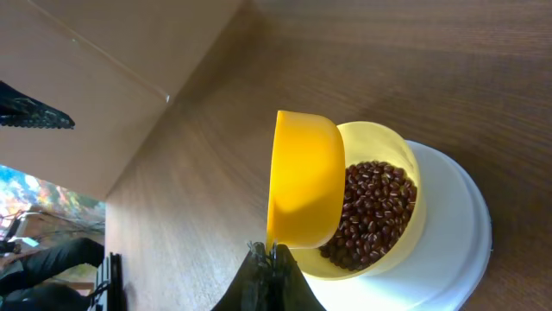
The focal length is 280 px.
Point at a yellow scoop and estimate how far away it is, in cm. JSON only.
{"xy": [307, 172], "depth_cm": 11.2}
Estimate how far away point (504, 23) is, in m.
0.266
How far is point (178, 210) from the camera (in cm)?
52.7
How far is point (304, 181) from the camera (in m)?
0.111
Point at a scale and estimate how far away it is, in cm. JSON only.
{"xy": [432, 282], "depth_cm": 17.7}
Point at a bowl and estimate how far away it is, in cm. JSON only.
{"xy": [373, 142], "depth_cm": 22.3}
